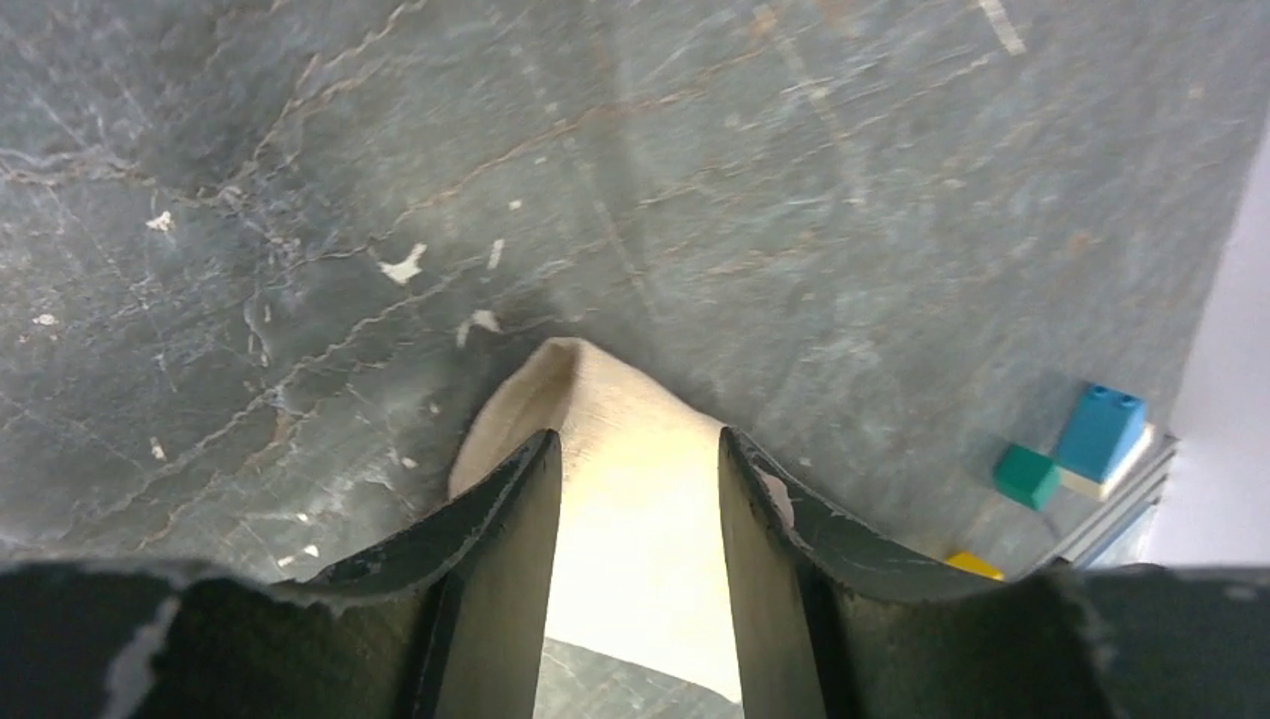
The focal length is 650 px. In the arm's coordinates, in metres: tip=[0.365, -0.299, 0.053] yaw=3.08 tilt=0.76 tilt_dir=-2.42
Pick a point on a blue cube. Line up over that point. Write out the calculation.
Blue cube: at (1104, 430)
Going straight down, the gripper lands at: (575, 398)
Error right in the image ≈ 0.382 m
Error up in the image ≈ -0.123 m
Image right, in the arm's axes = (cos(yaw), sin(yaw)) = (cos(3.08), sin(3.08)) = (-0.998, 0.062)
Image up, in the arm's axes = (-sin(yaw), cos(yaw)) = (-0.062, -0.998)
Move = error right × image right + error up × image up = 0.382 × (-0.998, 0.062) + (-0.123) × (-0.062, -0.998) = (-0.374, 0.146) m
Goal = tip + move = (0.365, -0.299) + (-0.374, 0.146) = (-0.009, -0.153) m
Length of the move = √((-0.374)² + 0.146²) = 0.401 m
Lined up before the move (within 0.02 m)? 0.401 ≥ 0.02, so no
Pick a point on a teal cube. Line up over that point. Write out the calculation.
Teal cube: at (1025, 468)
Going straight down, the gripper lands at: (575, 398)
Error right in the image ≈ 0.300 m
Error up in the image ≈ -0.127 m
Image right, in the arm's axes = (cos(yaw), sin(yaw)) = (cos(3.08), sin(3.08)) = (-0.998, 0.062)
Image up, in the arm's axes = (-sin(yaw), cos(yaw)) = (-0.062, -0.998)
Move = error right × image right + error up × image up = 0.300 × (-0.998, 0.062) + (-0.127) × (-0.062, -0.998) = (-0.292, 0.145) m
Goal = tip + move = (0.365, -0.299) + (-0.292, 0.145) = (0.073, -0.154) m
Length of the move = √((-0.292)² + 0.145²) = 0.326 m
Lined up before the move (within 0.02 m)? 0.326 ≥ 0.02, so no
